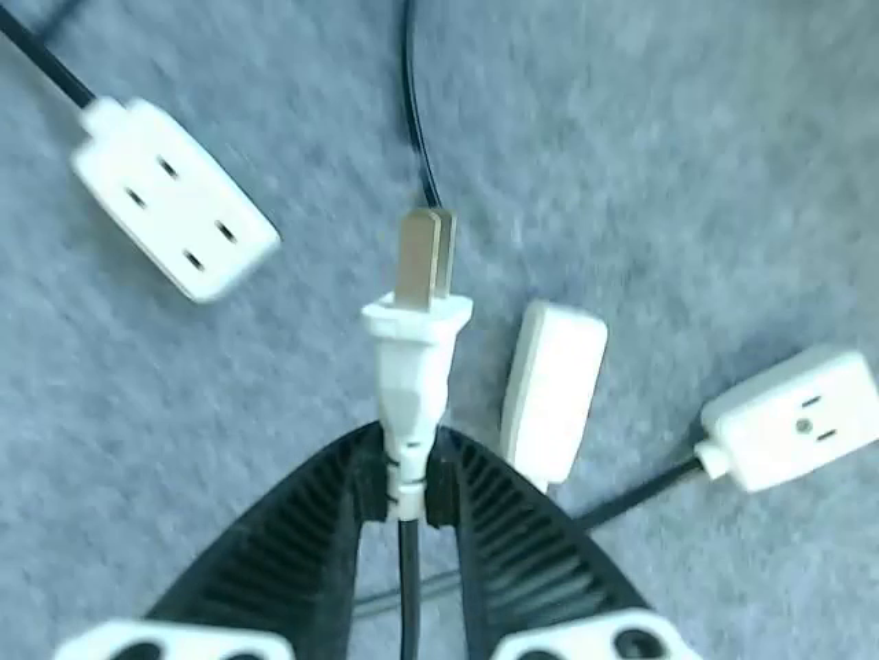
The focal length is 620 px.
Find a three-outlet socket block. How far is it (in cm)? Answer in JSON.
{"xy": [176, 198], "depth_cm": 17.2}
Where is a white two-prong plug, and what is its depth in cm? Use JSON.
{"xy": [412, 359], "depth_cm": 11.1}
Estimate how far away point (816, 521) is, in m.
0.221
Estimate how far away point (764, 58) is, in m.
0.203
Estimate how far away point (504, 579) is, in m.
0.087
